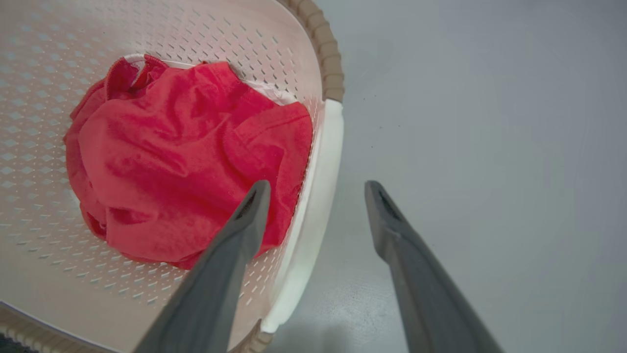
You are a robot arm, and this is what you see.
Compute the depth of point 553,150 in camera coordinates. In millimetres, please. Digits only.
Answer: 257
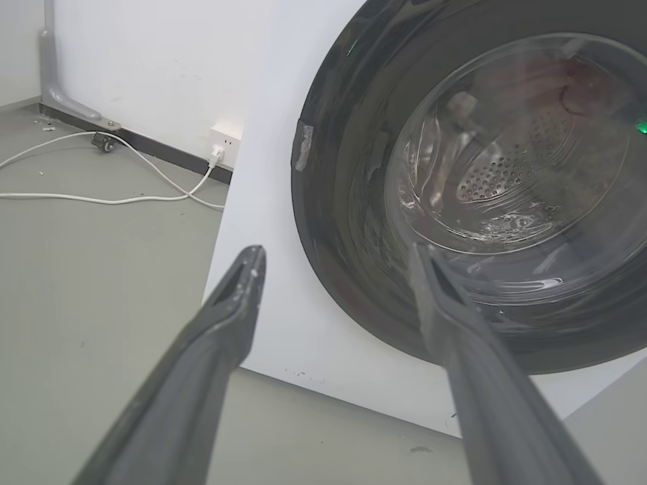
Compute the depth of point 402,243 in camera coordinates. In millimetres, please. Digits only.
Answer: 446
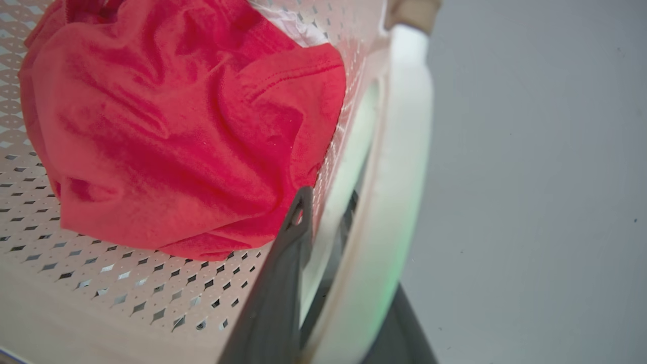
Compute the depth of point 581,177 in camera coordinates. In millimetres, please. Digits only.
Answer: 358
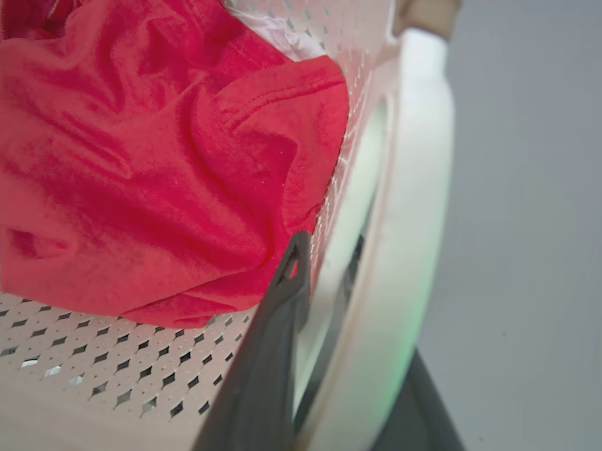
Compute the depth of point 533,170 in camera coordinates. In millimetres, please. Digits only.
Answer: 346
